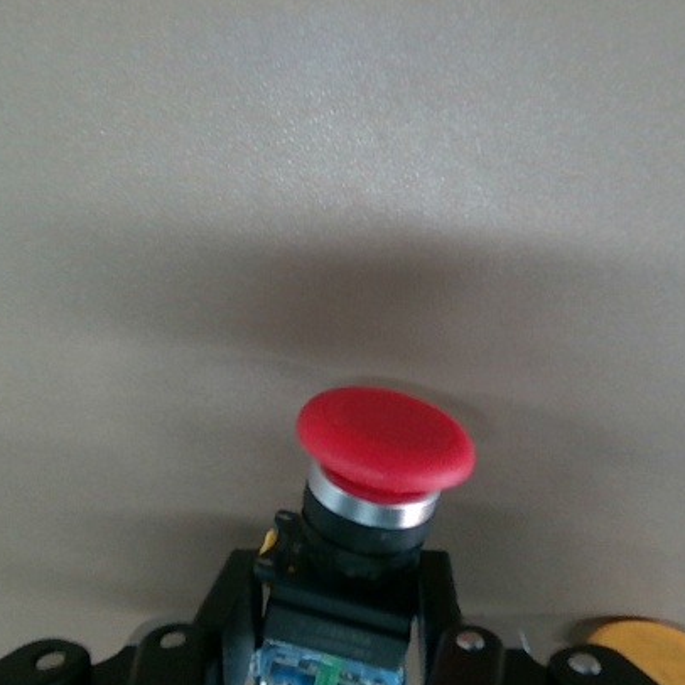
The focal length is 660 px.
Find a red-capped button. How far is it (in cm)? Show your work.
Position in the image: (383, 444)
Edge pixels: (299, 418), (467, 474)
Apparent span = √((467 − 299)² + (474 − 418)²) = 177 px
Real span ≈ 3.9 cm
Distance = focal length × real span ÷ apparent span = 660 × 3.9 ÷ 177 = 14.5 cm
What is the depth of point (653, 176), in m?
0.17
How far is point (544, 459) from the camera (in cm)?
18.2
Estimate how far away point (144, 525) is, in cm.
18.8
